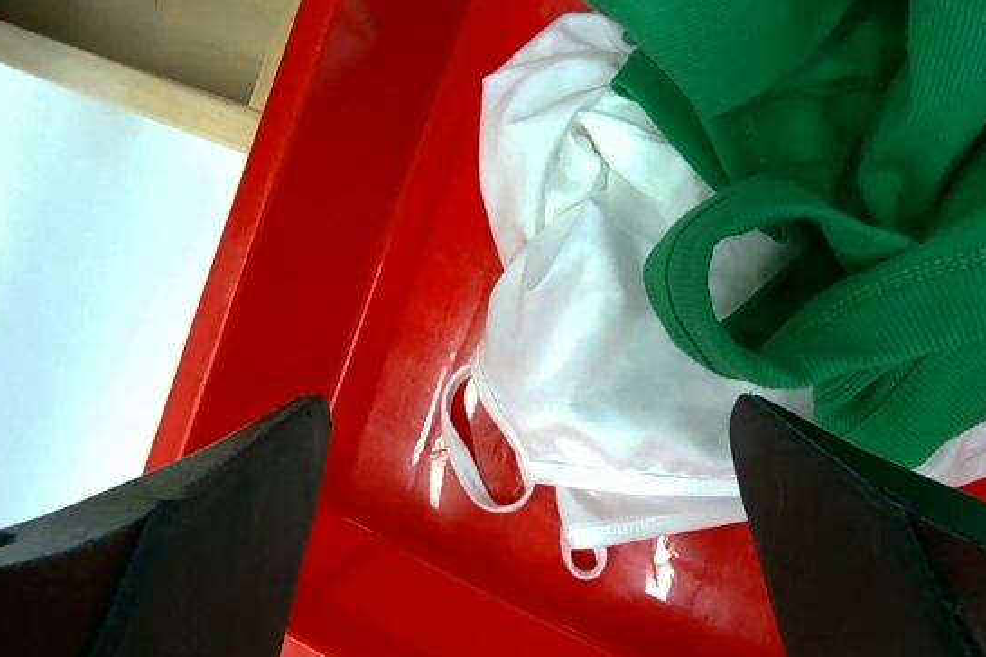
Operator: Which vertical rule-of-thirds line is the red bin at (x=313, y=242) nearer to: right or left?
Robot: left
Operator: Hit the red bin at (x=313, y=242) from its right side, as seen in the image: would it move toward the picture's middle?
Robot: no
